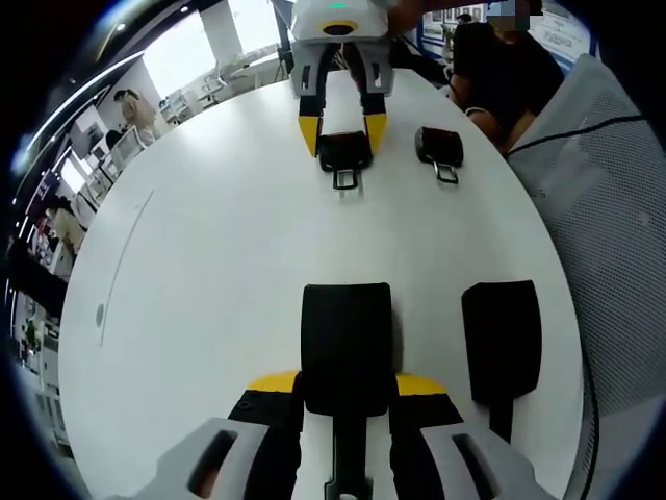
- How far off is the point at 399,267 from whoever took this picture? Round it. Write numbers in words.
- sixteen centimetres
- Distance from camera to the point at 354,205 minus distance to the point at 426,391: what is it? Round it. Write numbers in words.
- eleven centimetres
- I want to know how far the point at 298,144 is from the camera. Round it. Write numbers in words.
- twenty-four centimetres
- The point at 521,217 is how far from the camera? Round it. Write numbers in words.
- sixteen centimetres
